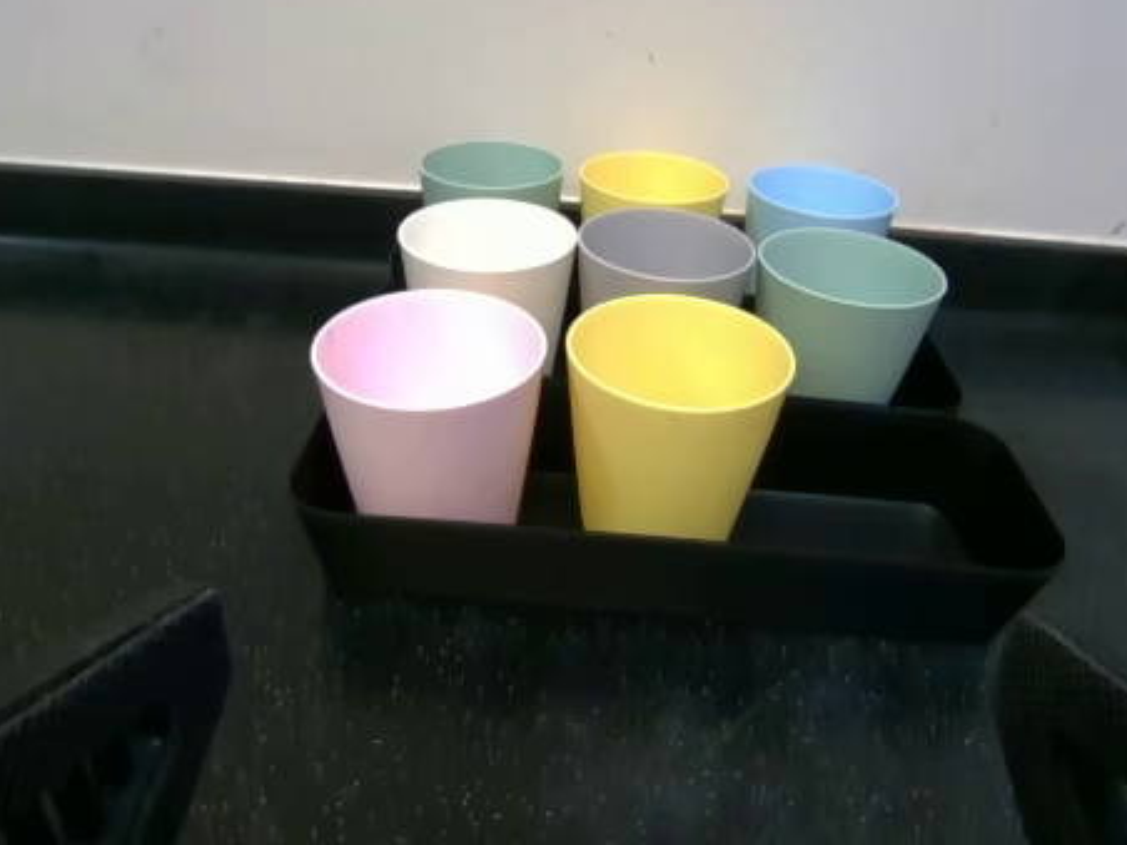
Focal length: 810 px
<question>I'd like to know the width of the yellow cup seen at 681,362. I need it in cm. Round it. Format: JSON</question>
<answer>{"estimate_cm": 7}</answer>
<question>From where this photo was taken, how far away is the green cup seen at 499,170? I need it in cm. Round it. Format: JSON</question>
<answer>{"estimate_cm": 44}</answer>
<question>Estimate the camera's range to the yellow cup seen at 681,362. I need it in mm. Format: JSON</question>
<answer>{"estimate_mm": 299}</answer>
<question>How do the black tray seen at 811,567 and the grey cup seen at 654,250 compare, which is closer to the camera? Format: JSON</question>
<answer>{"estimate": "black tray"}</answer>
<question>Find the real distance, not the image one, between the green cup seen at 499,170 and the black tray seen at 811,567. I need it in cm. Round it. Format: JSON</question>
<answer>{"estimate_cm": 27}</answer>
